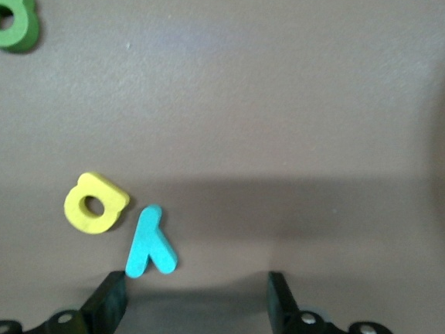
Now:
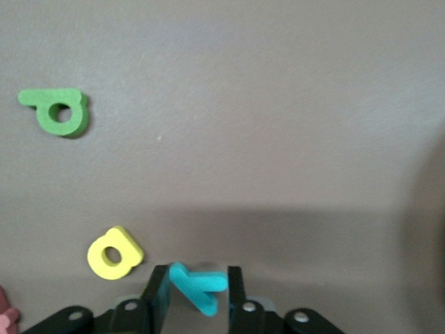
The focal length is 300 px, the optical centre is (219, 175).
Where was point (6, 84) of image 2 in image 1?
out of view
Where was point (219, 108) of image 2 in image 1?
[197, 3]
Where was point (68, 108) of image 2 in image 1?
[11, 13]
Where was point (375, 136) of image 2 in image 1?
[395, 24]
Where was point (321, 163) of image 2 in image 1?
[329, 64]
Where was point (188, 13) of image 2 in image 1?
out of view
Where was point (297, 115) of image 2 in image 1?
[296, 4]
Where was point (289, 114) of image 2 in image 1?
[285, 4]
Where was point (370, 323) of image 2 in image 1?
[395, 253]
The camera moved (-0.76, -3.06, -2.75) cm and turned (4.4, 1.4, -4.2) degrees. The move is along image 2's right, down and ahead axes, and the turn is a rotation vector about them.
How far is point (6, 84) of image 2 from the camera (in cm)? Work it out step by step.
Match in image 1: out of view, so can't triangulate
Depth by eye ≈ 16.1 cm
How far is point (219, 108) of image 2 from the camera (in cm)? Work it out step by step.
Match in image 1: (197, 3)
Lens distortion: small
Corrected for the turn = (197, 3) rotated by (-4.4, -1.4, 4.2) degrees = (202, 31)
Shift in y = 31 − 108 = -77 px
Pixels from centre = 31 − 175 = -144 px
Depth = (focal length × move down − pixels from centre × move ahead) ÷ shift = (300 × (-3.06) − (-144) × (-2.75)) ÷ (-77) = (-918 − 396) ÷ (-77) = -1314 ÷ (-77) = 17.1 cm
